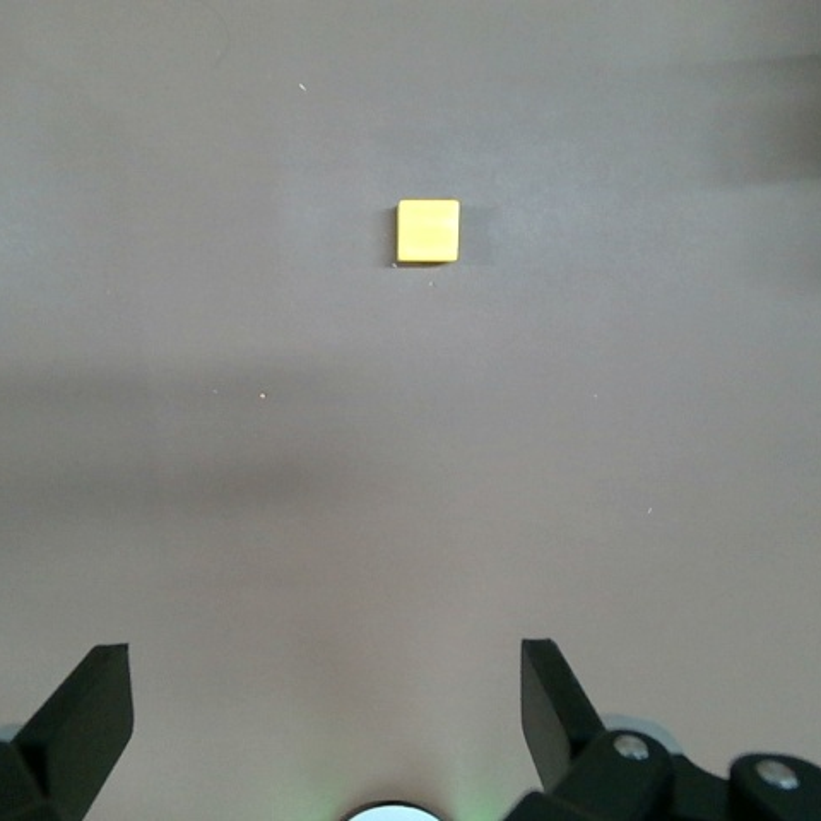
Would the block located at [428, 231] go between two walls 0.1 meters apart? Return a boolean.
true
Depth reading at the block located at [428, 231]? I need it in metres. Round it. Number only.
0.56
